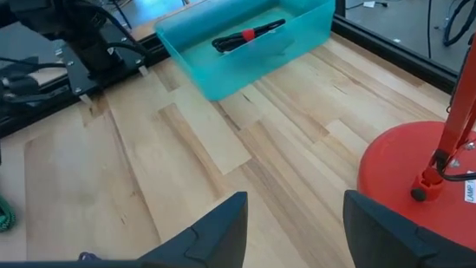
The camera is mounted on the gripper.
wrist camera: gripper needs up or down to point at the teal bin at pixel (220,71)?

up

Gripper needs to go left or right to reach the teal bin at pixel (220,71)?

left

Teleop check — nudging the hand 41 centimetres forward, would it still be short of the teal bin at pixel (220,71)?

no

